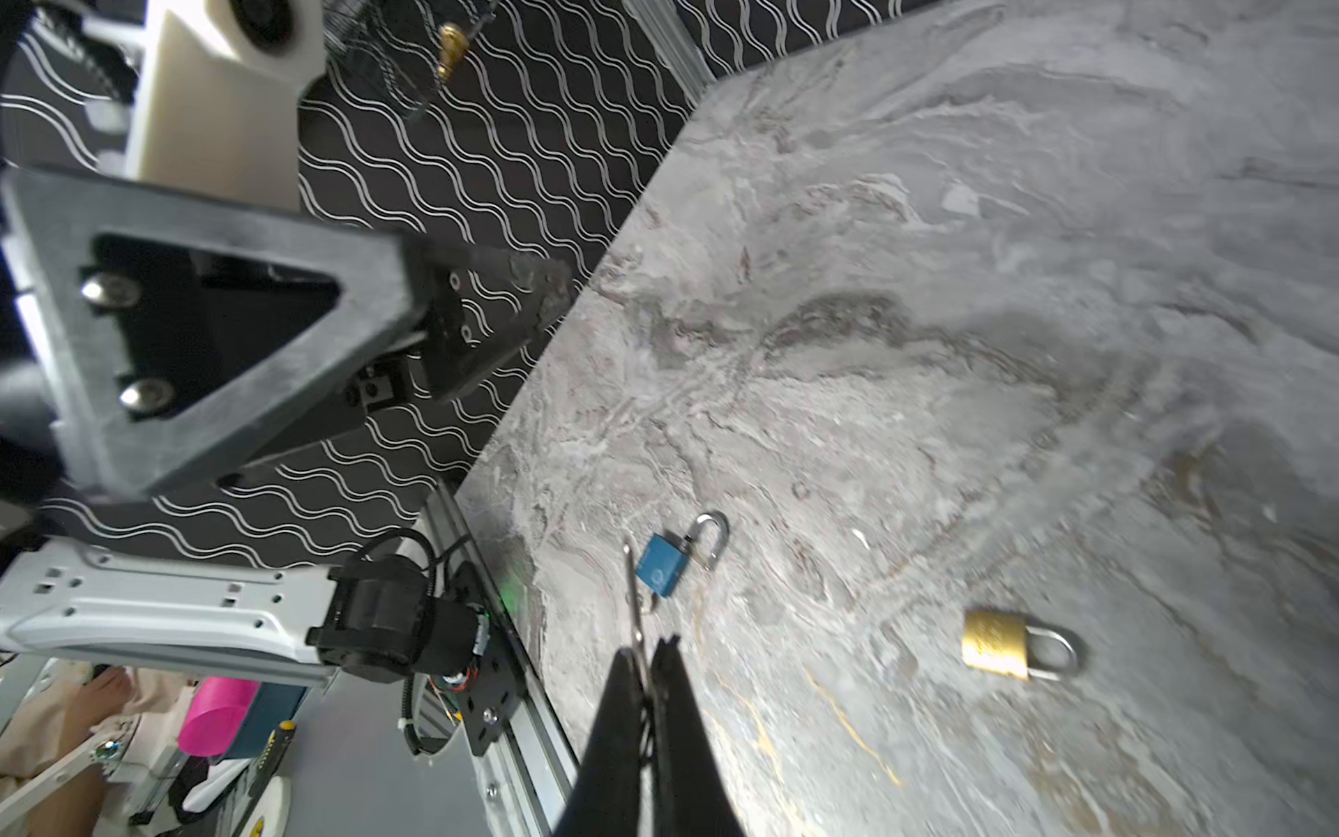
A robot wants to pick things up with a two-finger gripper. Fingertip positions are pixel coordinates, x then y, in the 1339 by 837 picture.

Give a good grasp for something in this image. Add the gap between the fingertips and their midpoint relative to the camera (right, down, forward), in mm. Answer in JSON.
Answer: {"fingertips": [[1016, 595], [1018, 707]], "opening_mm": 46, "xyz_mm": [174, 106, 218]}

